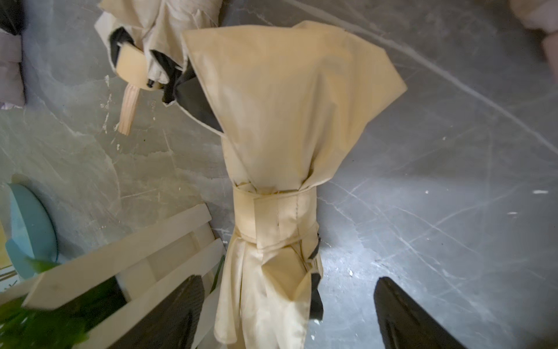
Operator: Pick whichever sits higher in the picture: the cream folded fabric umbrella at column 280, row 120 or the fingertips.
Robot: The cream folded fabric umbrella at column 280, row 120
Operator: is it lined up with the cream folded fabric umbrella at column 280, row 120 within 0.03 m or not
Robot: No
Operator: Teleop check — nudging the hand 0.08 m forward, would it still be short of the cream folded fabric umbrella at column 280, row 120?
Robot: No
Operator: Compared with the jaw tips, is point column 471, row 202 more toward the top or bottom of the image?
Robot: Top
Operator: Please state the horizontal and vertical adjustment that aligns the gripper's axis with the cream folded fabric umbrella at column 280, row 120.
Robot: 0.003 m left / 0.067 m up
